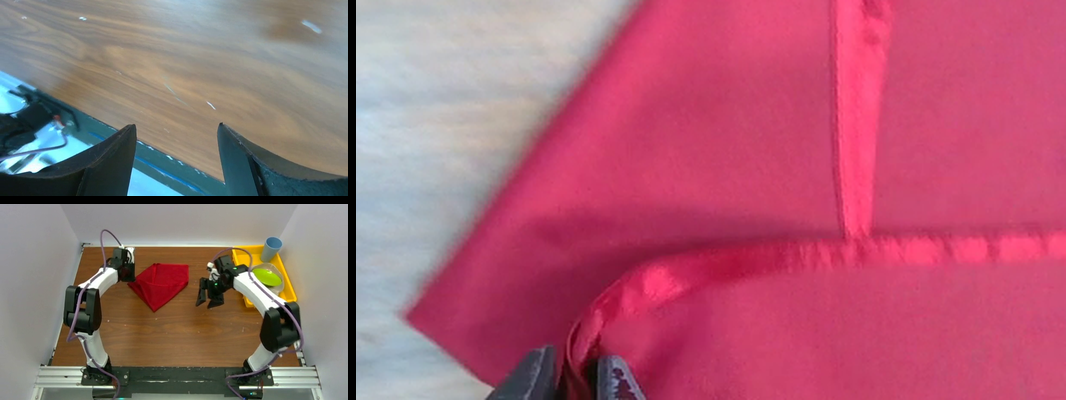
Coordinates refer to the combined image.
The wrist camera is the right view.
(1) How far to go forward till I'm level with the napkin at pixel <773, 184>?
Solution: Approx. 0.070 metres.
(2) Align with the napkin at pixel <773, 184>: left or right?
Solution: Right.
